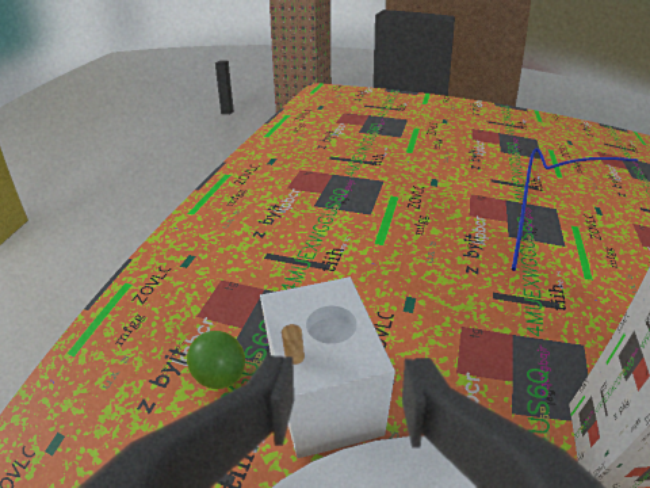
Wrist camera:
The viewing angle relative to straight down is 52 degrees.
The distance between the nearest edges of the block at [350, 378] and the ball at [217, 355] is 0.7 inches.
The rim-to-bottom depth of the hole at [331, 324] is 0.4 inches.
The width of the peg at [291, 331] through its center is 0.4 inches.
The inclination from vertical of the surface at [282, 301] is 90 degrees.
